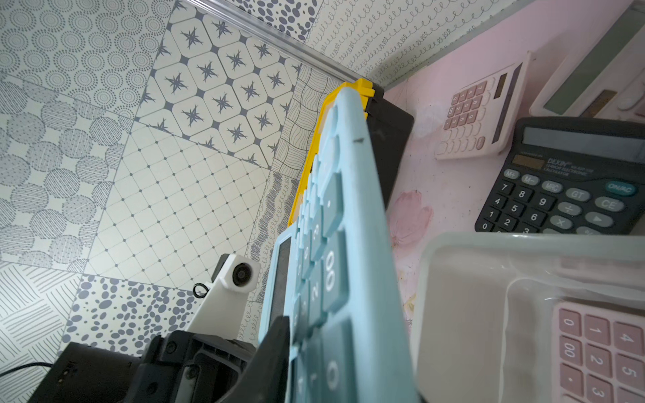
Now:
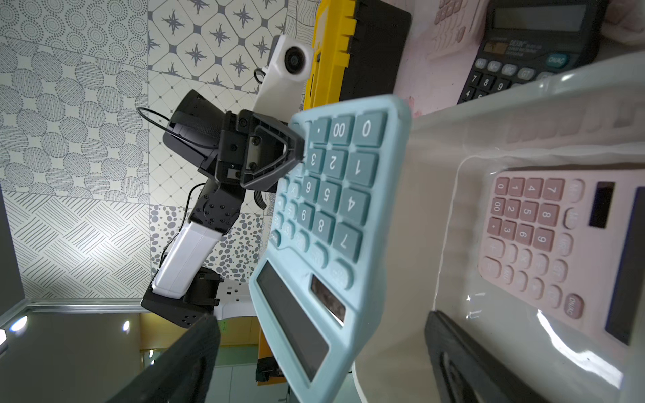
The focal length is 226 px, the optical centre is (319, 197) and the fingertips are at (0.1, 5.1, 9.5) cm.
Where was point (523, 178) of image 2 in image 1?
[606, 320]
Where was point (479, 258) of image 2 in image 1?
out of view
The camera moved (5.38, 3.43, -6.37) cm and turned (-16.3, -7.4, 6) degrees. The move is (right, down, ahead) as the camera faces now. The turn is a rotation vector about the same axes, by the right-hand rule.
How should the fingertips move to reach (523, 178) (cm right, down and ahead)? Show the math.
Same point in image 1: (606, 320)
Lens distortion: small
Corrected for the turn = (606, 320) rotated by (16.3, 7.4, -6) degrees = (670, 228)
Shift in x = 670 - 523 = 147 px
Pixels from centre = 670 - 319 = 351 px
Depth = (focal length * move right - pixels from centre * move ahead) / shift = (226 * 5.38 - 351 * (-6.37)) / 147 = (1215.88 - (-2235.87)) / 147 = 3451.75 / 147 = 23.5 cm
Right of the camera ≈ 21.3 cm
Down from the camera ≈ -1.8 cm
From the fingertips = (right, down, depth) - fingertips = (21.3, -1.8, 23.5) - (0.1, 5.1, 9.5) = (21.2, -6.9, 14.0) cm
If I closed now, would that point be between the fingertips? no
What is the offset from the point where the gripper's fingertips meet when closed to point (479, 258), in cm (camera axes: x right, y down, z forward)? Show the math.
Same point in image 1: out of view, so can't triangulate
Depth ≈ 27.4 cm
Right of the camera ≈ 19.4 cm
Down from the camera ≈ 6.9 cm
From the fingertips = (right, down, depth) - fingertips = (19.4, 6.9, 27.4) - (0.1, 5.1, 9.5) = (19.3, 1.8, 17.9) cm
If I closed now, would that point be between the fingertips? no
